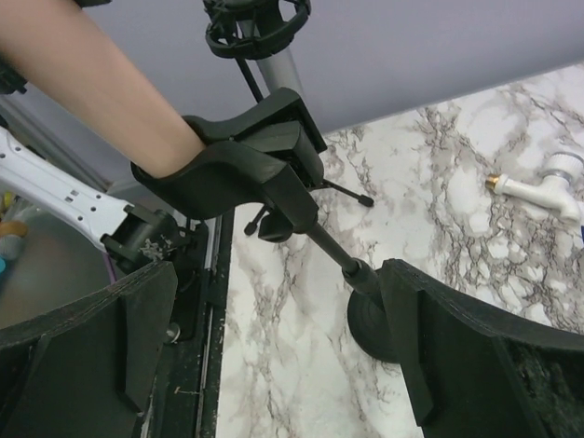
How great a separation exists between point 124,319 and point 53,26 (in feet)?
0.34

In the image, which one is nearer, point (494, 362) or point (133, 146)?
point (494, 362)

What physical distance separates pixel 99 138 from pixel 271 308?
1.646 feet

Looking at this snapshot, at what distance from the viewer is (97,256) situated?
0.67 meters

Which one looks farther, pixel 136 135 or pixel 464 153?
pixel 464 153

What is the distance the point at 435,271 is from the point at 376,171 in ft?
0.62

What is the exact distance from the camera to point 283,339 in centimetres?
45.7

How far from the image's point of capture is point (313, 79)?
627mm

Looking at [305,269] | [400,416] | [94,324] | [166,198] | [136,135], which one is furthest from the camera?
[305,269]

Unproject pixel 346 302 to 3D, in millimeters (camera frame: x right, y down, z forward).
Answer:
(69, 105, 459)

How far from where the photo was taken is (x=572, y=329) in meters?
0.36

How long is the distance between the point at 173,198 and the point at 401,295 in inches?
4.85

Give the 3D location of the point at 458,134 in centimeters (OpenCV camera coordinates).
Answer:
(25.6, -12.9, 55.8)

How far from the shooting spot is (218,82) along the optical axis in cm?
62.5

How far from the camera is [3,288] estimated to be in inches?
27.91

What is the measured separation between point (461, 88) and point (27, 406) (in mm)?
730

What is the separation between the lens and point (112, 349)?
0.10 m

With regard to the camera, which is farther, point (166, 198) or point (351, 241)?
point (351, 241)

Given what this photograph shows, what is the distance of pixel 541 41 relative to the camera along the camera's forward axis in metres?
0.59

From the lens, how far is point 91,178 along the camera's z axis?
76.8 cm

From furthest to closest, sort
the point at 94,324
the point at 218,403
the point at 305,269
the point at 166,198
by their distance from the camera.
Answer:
the point at 305,269, the point at 218,403, the point at 166,198, the point at 94,324

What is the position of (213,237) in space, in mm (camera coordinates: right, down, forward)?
(-129, 30, 606)
